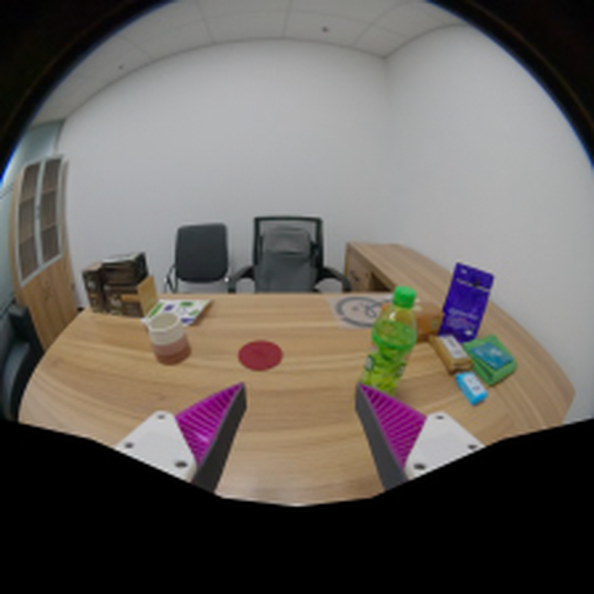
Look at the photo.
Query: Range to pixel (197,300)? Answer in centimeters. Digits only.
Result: 63.7
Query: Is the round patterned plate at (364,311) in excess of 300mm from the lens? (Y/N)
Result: Y
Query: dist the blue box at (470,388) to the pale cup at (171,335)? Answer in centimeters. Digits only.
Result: 56.6
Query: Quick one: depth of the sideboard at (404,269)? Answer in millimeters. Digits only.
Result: 998
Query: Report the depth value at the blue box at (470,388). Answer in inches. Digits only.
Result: 12.2
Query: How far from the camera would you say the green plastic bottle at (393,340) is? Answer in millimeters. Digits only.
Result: 265
